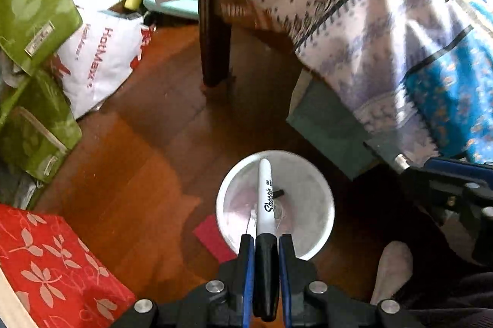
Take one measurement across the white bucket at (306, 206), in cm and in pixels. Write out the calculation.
Physical size ~ 18.0 cm
Edge pixels: (217, 197), (334, 209)
Apparent size = sqrt((334 - 217)**2 + (209 - 197)**2) = 118 px
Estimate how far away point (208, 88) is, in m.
0.579
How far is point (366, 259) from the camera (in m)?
0.546
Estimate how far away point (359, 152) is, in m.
0.514
